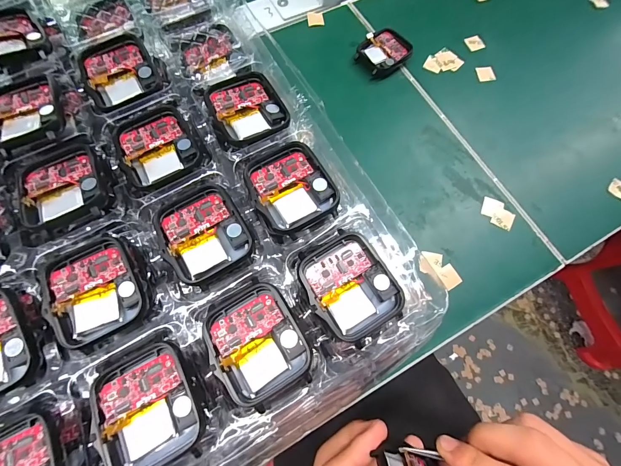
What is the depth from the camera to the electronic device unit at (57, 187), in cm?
15.3
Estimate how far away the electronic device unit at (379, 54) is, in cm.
27.8
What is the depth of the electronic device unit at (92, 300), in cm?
14.2
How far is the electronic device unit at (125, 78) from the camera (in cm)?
17.9
